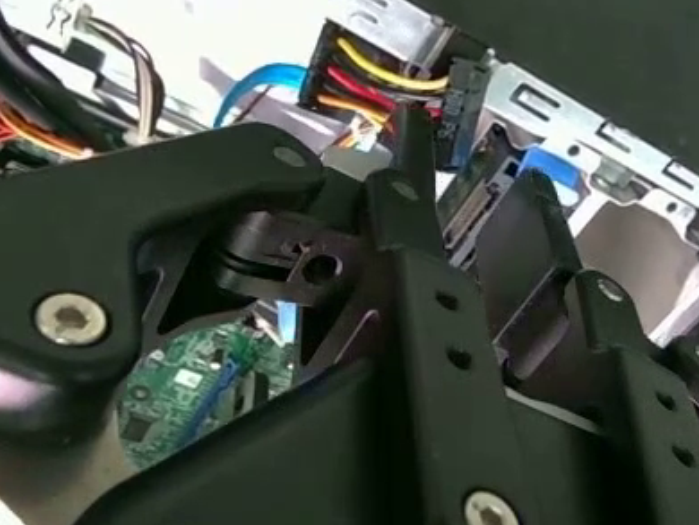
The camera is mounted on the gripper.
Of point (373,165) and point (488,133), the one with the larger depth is point (488,133).
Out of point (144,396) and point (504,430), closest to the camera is point (504,430).
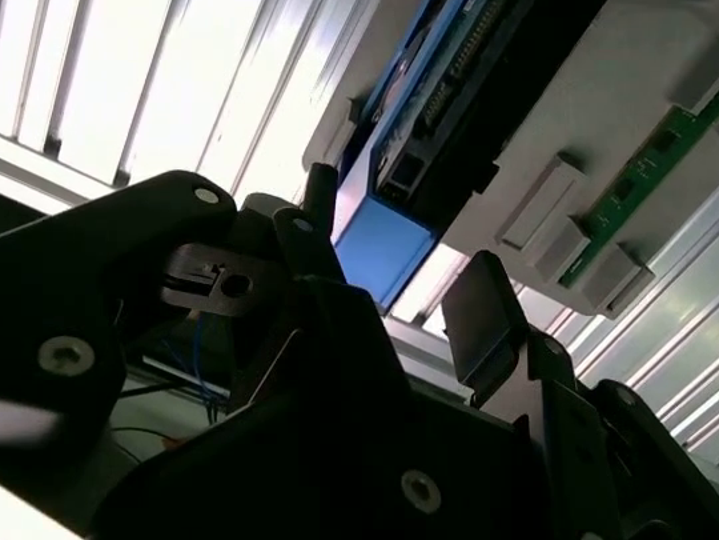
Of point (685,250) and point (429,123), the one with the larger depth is point (685,250).
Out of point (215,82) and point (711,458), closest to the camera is point (215,82).
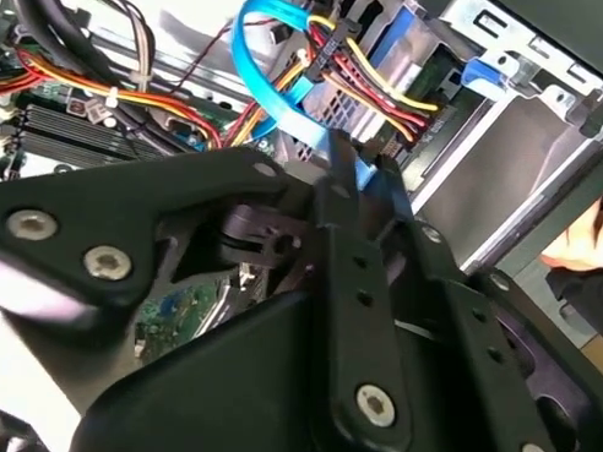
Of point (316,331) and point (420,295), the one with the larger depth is point (420,295).
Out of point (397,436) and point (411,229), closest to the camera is point (397,436).
